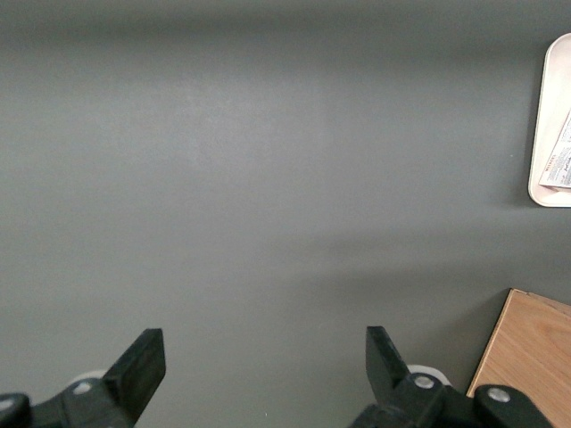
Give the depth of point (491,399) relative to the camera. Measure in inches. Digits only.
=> 3.5
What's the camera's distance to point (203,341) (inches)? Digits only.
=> 23.7
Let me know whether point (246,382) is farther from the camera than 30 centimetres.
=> Yes.
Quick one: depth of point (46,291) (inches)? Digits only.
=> 23.0
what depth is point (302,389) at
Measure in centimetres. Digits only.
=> 62.0
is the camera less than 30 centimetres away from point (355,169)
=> No.
